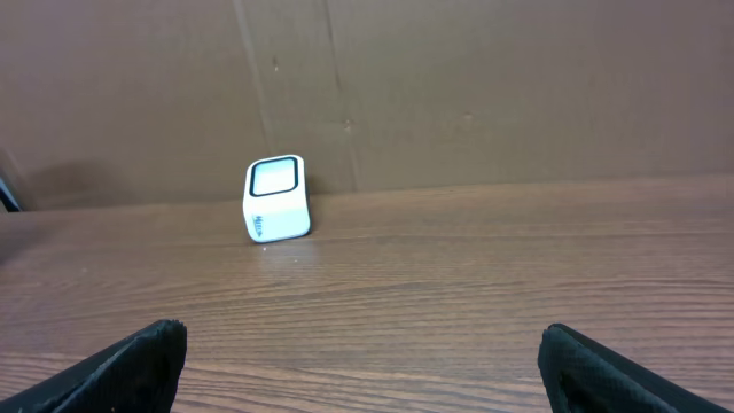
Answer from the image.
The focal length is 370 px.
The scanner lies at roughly 515 millimetres from the camera.
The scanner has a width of 89 millimetres.
